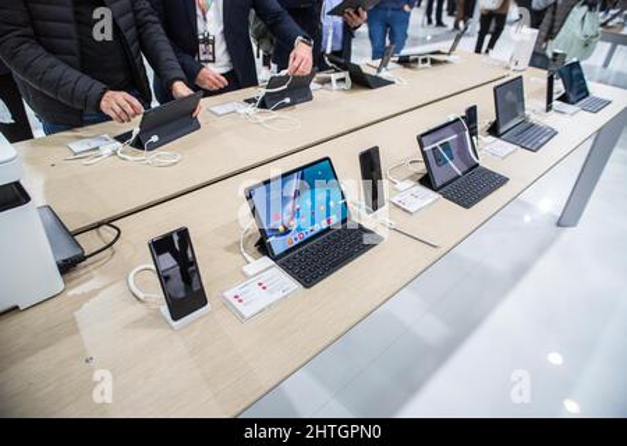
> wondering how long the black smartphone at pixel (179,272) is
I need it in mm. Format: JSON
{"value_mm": 153}
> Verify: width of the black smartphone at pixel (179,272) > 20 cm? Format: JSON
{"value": false}
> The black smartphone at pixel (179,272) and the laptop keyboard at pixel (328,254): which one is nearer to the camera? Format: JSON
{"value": "black smartphone"}
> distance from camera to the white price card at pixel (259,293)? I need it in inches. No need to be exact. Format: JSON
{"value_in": 38}
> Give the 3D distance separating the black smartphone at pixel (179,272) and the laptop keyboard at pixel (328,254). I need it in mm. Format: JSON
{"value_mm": 346}
